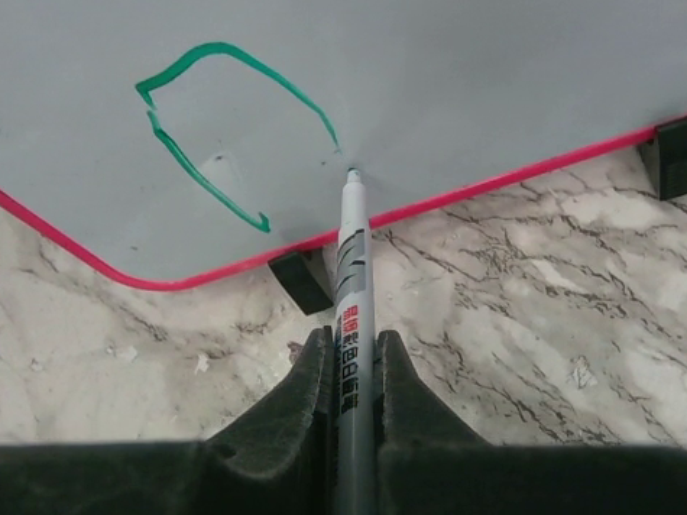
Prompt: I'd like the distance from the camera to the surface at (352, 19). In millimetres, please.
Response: 151 millimetres

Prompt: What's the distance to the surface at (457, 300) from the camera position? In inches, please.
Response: 9 inches

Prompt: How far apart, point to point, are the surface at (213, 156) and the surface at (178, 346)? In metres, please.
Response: 0.11 metres

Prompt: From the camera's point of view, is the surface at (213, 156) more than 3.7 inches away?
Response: yep

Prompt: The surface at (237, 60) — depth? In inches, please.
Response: 6 inches

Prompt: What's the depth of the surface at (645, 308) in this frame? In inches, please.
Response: 8 inches

